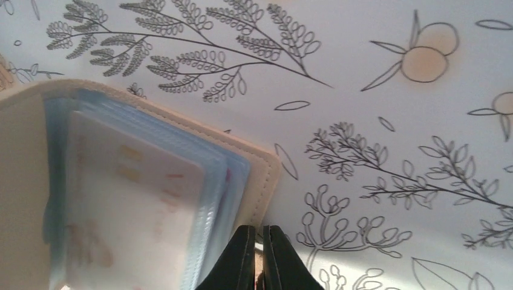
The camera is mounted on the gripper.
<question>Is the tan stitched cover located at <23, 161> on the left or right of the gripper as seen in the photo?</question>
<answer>left</answer>
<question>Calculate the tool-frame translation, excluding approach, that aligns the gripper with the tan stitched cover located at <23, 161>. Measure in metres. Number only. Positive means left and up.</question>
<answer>0.088, 0.026</answer>
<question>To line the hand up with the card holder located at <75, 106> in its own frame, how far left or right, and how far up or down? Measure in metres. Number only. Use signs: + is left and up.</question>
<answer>0.068, 0.045</answer>
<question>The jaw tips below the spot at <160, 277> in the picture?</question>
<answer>no</answer>
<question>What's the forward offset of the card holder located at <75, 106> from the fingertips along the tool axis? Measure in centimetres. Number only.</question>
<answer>1.7</answer>
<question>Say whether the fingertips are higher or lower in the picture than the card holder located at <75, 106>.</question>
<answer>lower</answer>
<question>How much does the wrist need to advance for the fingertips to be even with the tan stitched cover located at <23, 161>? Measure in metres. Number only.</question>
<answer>0.009</answer>
